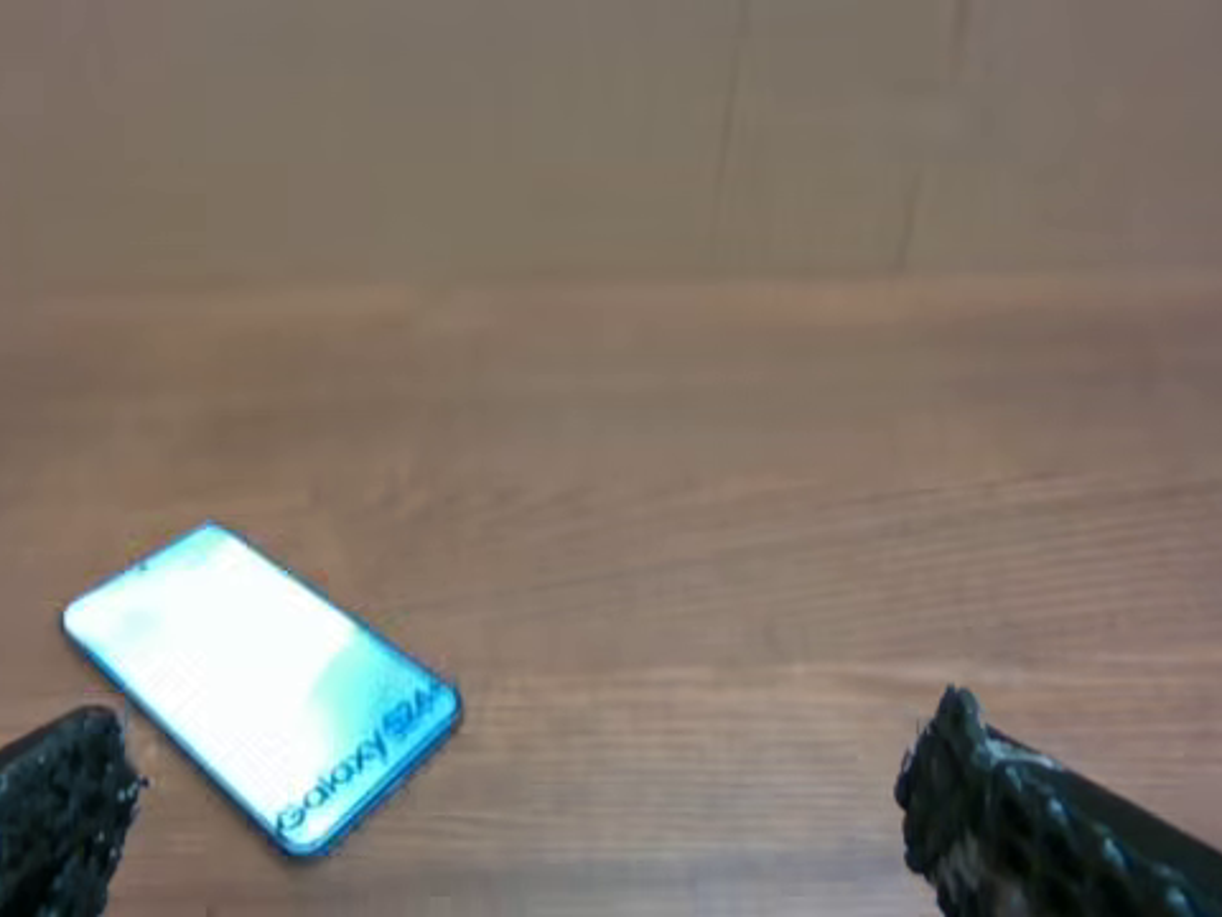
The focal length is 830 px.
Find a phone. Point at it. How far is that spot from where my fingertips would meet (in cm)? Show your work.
Where the fingertips would meet: at (526, 753), depth ~ 9.5 cm
Phone: at (286, 696), depth ~ 29.0 cm
Ahead = object depth - fingertip depth = 29.0 - 9.5 = 19.5 cm
Right of the fingertips ~ -8.6 cm
Down from the fingertips ~ 4.9 cm
Straight-line distance = sqrt(ahead**2 + right**2 + down**2) = sqrt(19.5**2 + (-8.6)**2 + 4.9**2) = 21.9 cm
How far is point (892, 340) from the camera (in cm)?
52.6
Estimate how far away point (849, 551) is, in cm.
36.4
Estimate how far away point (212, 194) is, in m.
0.569
